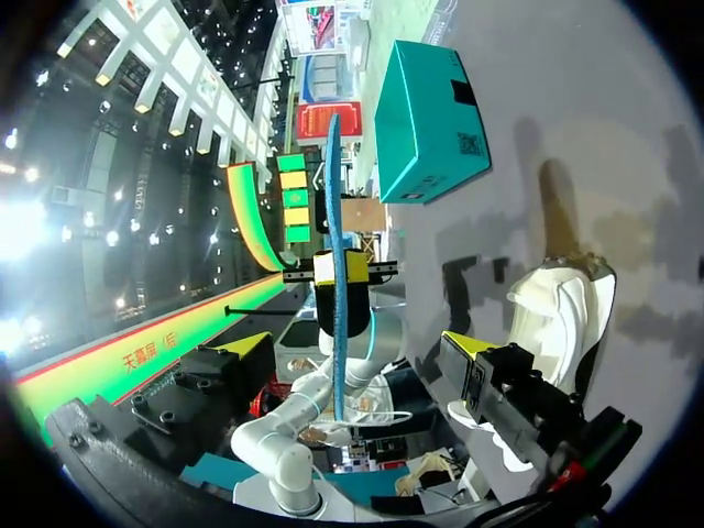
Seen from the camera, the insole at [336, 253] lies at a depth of 160 mm.
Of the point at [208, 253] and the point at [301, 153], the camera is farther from the point at [301, 153].
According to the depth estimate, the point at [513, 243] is 303 mm from the camera.
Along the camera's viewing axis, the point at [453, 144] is 327 mm out.
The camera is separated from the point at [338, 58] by 5844 mm.
